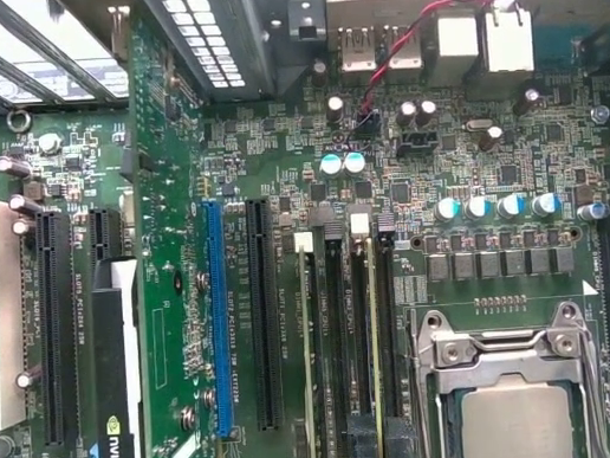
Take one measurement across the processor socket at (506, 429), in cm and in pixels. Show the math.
Physical span ≈ 4.5 cm
Edges: (461, 430), (573, 429)
Apparent span = √((573 - 461)² + (430 - 429)²) = 112 px
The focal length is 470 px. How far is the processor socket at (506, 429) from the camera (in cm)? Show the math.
Depth = focal length × physical span / apparent span = 470 × 4.5 / 112 = 18.9 cm
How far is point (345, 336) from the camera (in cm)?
18.7
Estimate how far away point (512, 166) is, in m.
0.194
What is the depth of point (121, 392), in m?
0.118
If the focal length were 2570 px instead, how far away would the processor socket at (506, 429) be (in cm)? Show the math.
Depth = focal length × physical span / apparent span = 2570 × 4.5 / 112 = 103.3 cm
